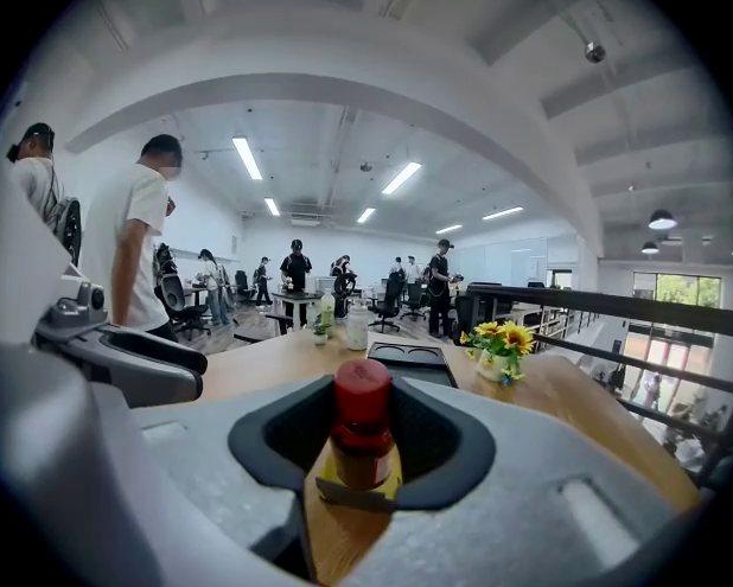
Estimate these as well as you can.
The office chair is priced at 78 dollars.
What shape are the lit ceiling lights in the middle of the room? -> They are long, thin rectangles.
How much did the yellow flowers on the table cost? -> The photo doesn't show what the flowers cost, so I can't tell.
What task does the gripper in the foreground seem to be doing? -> Gripping a bottle
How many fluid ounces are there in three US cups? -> Three US cups hold 24 US fluid ounces.
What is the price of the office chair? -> 78 dollars
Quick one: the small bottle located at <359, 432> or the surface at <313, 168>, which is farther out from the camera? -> The surface at <313, 168>, by depth.
